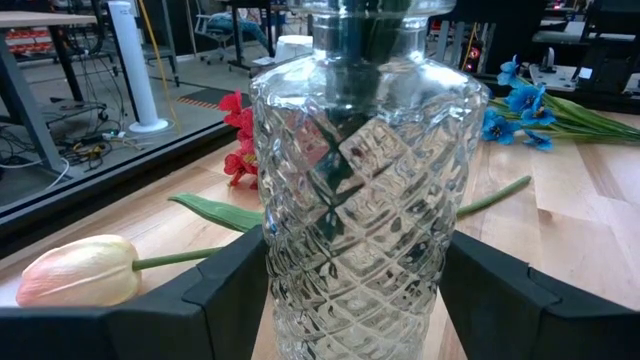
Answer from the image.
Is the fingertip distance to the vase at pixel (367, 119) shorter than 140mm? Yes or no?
Yes.
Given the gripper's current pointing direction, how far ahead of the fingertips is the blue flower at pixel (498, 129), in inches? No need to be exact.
10in.
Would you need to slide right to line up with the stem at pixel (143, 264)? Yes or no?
No.
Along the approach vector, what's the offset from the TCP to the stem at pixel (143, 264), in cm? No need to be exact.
4cm.
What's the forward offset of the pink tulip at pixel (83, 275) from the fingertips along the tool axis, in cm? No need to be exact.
2cm.
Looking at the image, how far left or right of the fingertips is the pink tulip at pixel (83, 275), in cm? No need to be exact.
Left 11cm.
